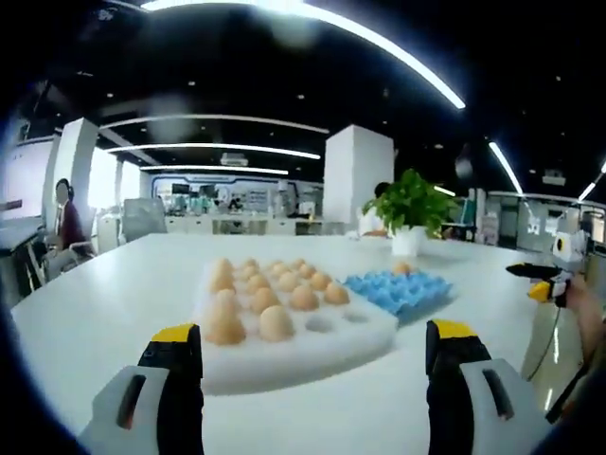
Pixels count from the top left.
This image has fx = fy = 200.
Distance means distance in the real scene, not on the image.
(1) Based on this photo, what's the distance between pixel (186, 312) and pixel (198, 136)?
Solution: 476.6 cm.
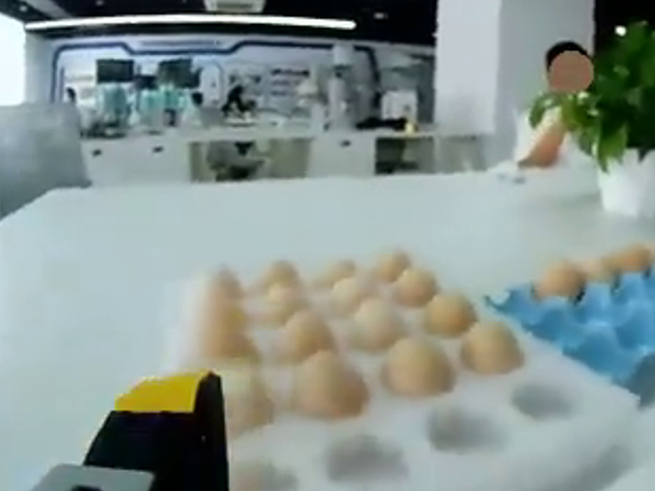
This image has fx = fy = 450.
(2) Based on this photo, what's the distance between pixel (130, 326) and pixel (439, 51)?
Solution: 406.2 cm.
